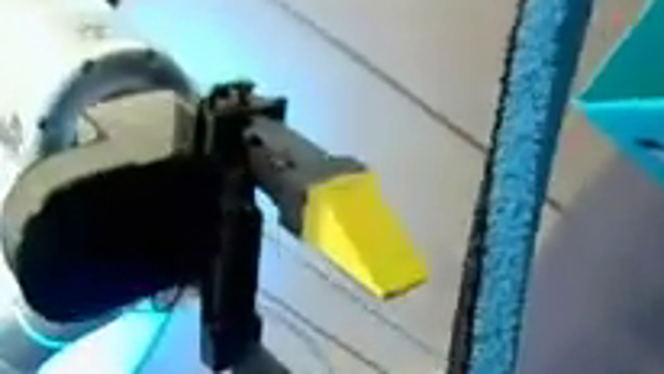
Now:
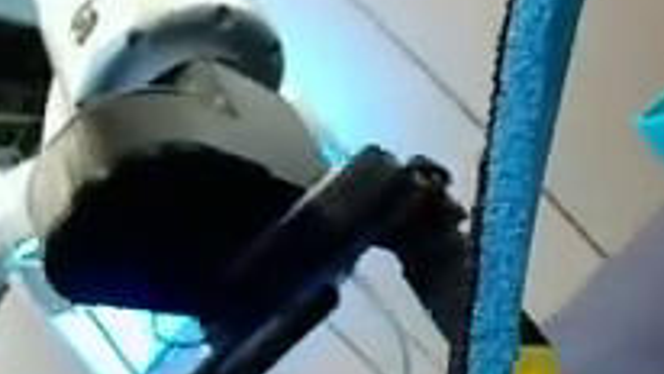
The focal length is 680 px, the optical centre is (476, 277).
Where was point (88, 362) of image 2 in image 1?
out of view
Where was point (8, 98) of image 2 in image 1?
out of view
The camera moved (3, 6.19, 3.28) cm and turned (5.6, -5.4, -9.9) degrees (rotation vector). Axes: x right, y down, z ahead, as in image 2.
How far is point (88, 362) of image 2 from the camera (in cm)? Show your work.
In image 1: out of view, so can't triangulate
Depth ≈ 188.4 cm
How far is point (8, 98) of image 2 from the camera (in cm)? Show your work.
In image 1: out of view, so can't triangulate
Depth ≈ 533.2 cm
